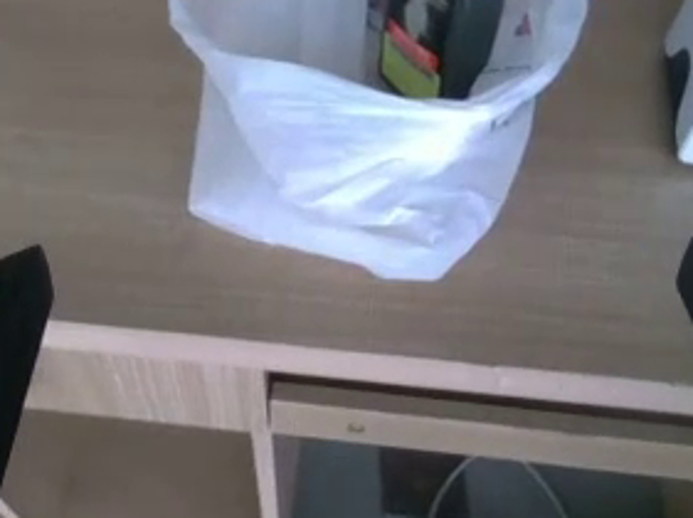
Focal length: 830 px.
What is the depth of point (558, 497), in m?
1.040
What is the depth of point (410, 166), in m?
0.351
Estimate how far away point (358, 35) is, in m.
0.498
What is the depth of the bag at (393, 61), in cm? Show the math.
Real size ≈ 16.4 cm
Opposite edges: (203, 61), (563, 61)
Size in the image = 563 - 203 = 360 px
Depth = focal length · real size / size in the image = 830 · 16.4 / 360 = 37.8 cm
